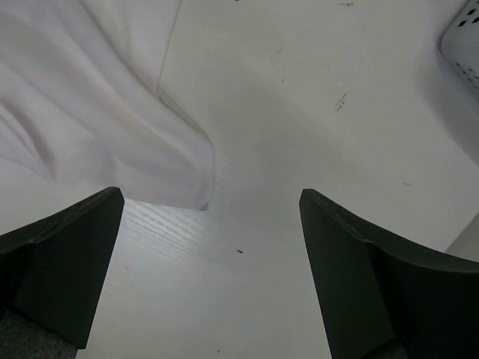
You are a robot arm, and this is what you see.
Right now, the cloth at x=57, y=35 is 14.8 cm from the gripper tips.
